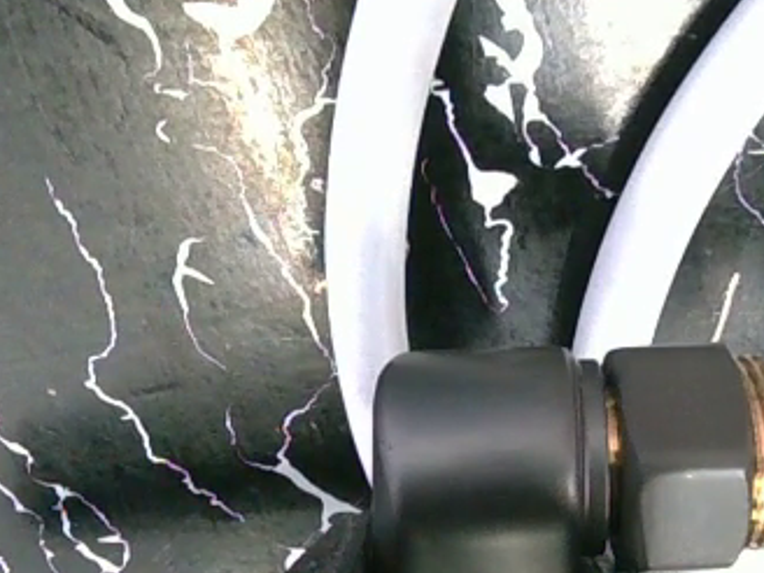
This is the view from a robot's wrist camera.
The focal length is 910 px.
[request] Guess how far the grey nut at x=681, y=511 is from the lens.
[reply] Approximately 10.4 cm
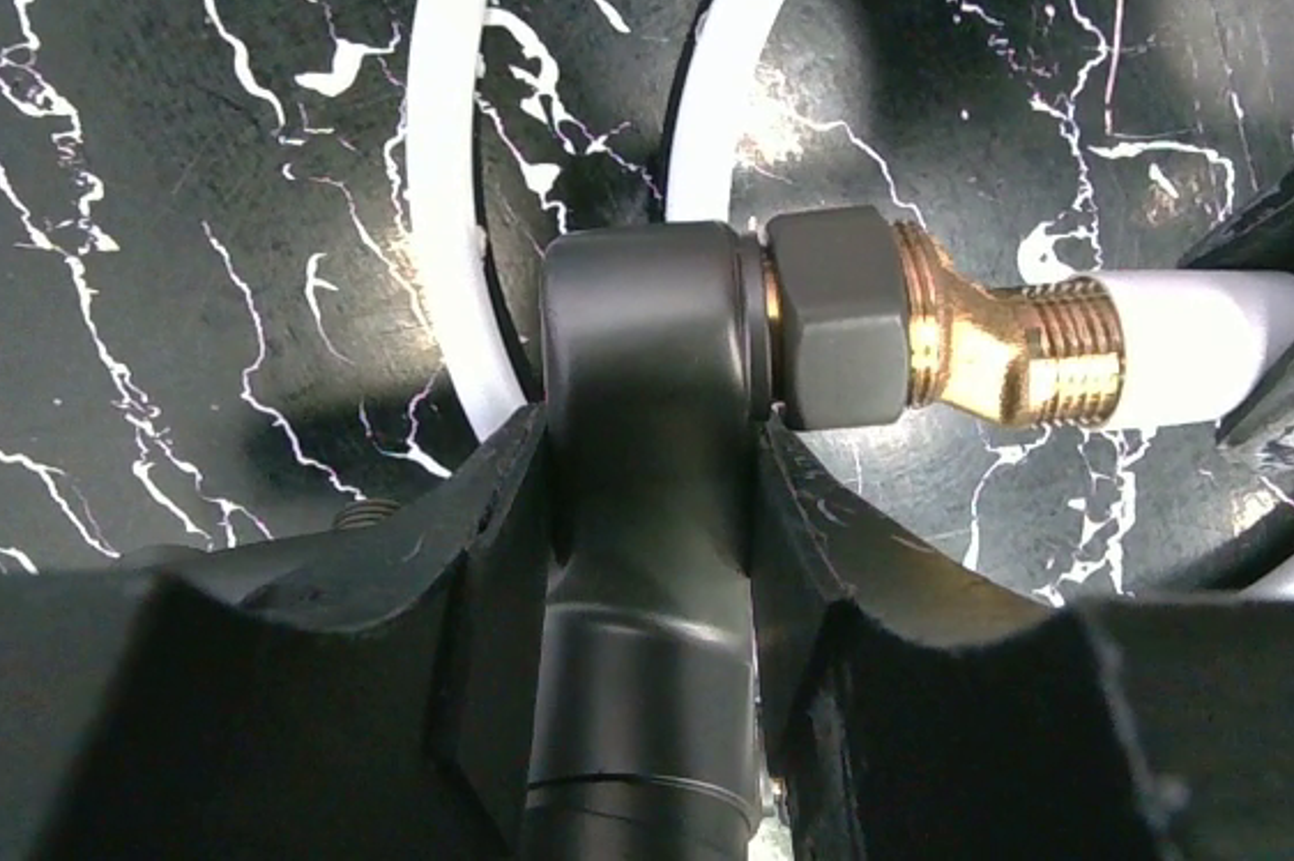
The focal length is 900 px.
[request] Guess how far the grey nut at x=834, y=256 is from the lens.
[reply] Approximately 11.0 cm
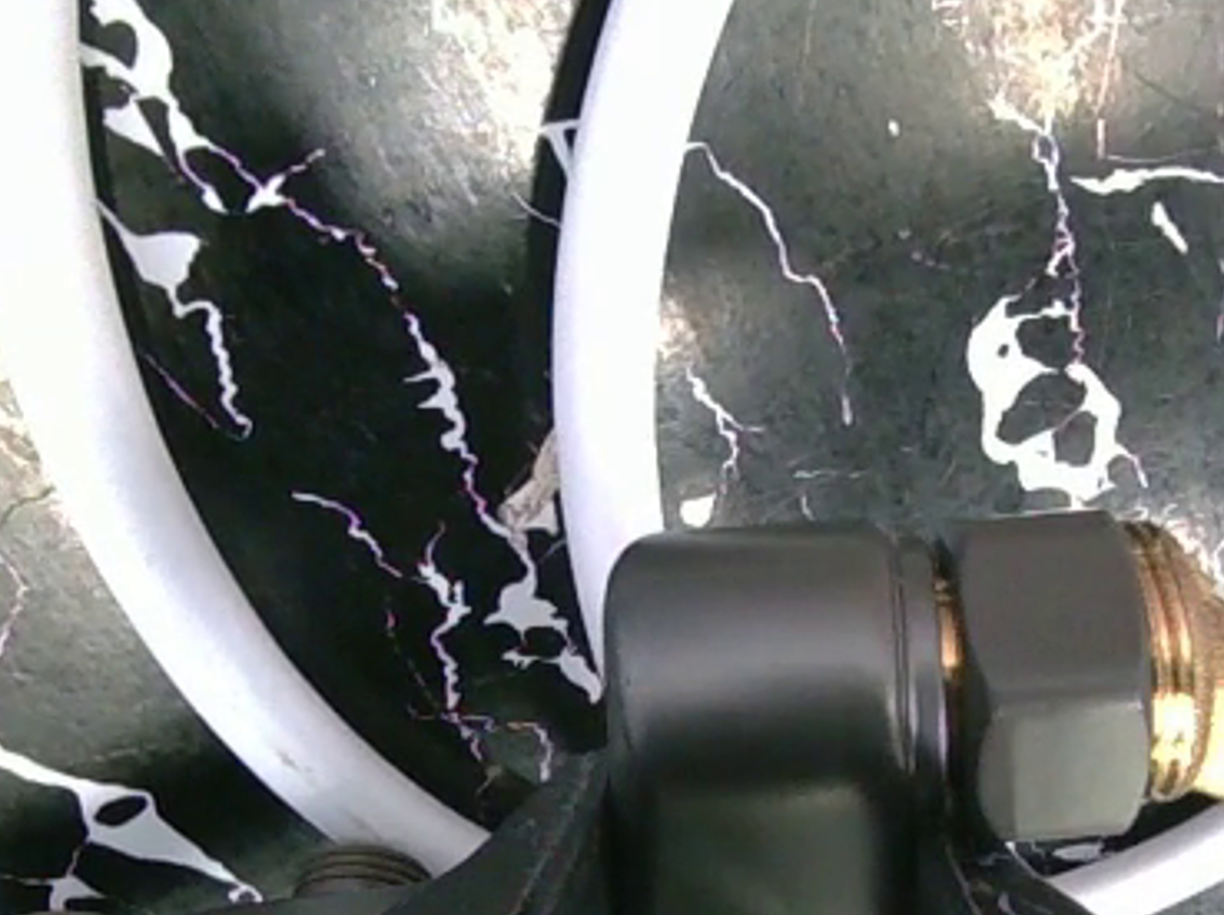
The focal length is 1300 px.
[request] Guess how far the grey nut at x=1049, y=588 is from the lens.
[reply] Approximately 10.7 cm
